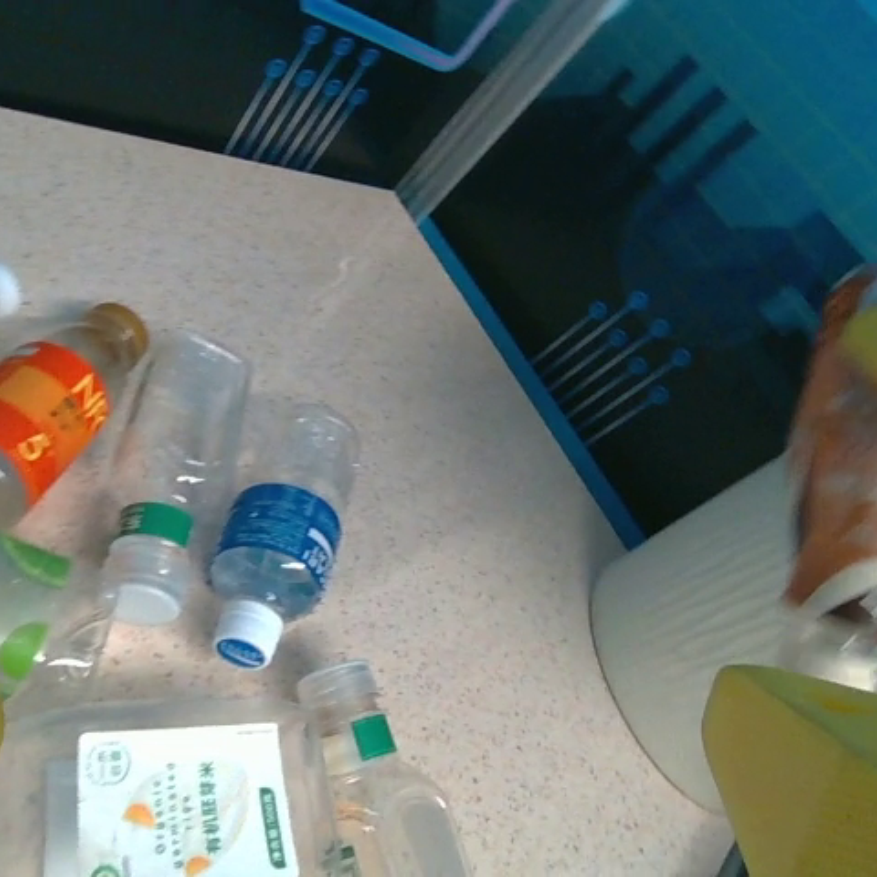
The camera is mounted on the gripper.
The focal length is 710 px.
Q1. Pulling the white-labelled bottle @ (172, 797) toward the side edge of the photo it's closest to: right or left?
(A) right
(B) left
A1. B

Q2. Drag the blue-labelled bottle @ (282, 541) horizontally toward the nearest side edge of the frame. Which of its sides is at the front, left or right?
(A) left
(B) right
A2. A

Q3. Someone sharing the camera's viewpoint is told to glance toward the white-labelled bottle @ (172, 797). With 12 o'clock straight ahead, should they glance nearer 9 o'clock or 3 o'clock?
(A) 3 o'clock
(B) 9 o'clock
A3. B

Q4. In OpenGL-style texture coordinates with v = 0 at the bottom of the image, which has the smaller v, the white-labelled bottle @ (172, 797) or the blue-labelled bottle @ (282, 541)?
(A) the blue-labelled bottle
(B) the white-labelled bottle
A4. B

